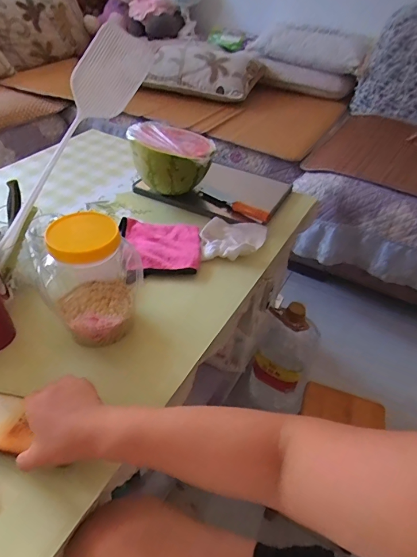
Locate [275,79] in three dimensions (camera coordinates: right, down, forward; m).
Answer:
(0.317, -0.936, 1.816)

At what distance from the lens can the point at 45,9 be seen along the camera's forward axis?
1971 mm

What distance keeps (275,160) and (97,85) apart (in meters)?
0.864

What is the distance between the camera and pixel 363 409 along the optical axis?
85.6 cm

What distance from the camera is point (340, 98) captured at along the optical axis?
170.8 cm

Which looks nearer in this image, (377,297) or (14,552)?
(14,552)

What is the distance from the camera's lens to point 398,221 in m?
1.153

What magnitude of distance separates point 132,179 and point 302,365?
67.3 centimetres

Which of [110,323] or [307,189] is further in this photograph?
[307,189]

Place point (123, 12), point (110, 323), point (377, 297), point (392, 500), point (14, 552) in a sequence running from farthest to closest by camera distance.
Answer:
point (123, 12), point (377, 297), point (110, 323), point (14, 552), point (392, 500)

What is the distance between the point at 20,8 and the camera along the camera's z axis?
6.244 ft

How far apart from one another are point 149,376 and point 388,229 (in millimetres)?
910

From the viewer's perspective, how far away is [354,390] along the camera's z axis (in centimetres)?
118.5

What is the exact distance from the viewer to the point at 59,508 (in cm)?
45.1

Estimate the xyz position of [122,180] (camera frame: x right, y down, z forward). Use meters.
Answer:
(-0.227, -0.258, 1.016)

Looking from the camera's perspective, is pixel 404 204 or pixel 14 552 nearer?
pixel 14 552

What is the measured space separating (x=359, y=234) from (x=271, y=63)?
101.8cm

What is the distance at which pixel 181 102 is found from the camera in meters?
1.829

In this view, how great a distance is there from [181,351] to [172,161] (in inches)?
16.04

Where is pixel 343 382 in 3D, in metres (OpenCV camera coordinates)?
(0.412, 0.317, 1.180)

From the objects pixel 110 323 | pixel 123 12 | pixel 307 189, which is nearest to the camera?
pixel 110 323

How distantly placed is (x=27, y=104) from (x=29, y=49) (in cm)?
66.3

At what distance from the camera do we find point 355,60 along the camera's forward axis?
1483mm
